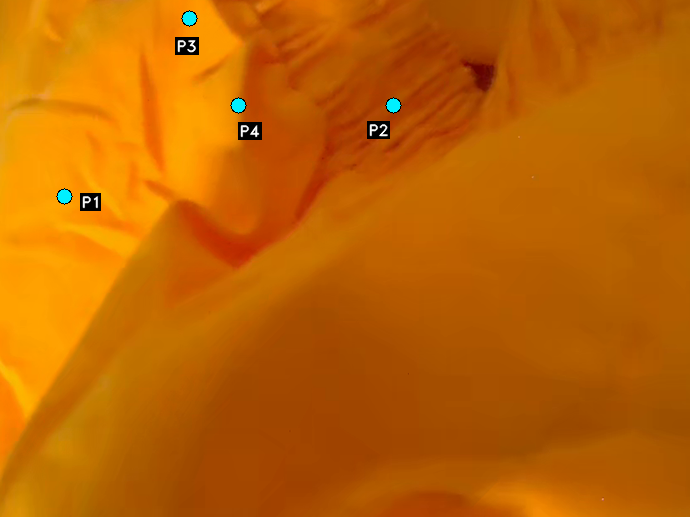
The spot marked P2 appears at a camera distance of 14.0cm.
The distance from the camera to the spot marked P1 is 14.9cm.
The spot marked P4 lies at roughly 13.5cm from the camera.
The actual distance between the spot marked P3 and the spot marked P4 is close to 2.1cm.
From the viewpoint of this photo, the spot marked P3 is 13.8cm away.
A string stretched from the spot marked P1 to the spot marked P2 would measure 8.2cm.
